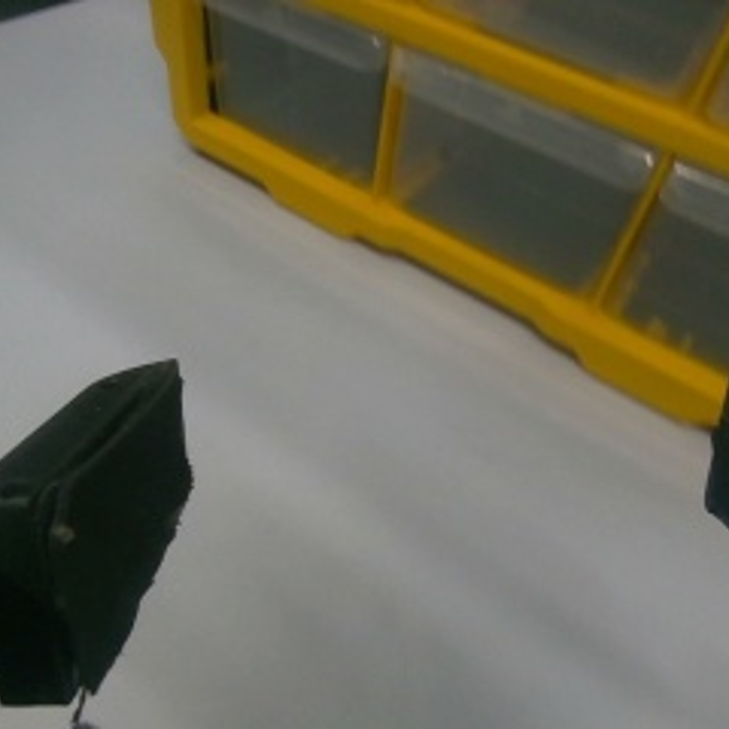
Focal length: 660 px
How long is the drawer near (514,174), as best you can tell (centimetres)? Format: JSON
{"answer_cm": 10.8}
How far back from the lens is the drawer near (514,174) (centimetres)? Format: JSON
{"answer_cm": 28.2}
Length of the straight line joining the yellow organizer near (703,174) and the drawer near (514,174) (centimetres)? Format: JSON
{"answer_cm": 7.7}
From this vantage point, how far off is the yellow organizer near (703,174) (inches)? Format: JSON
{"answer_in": 9.1}
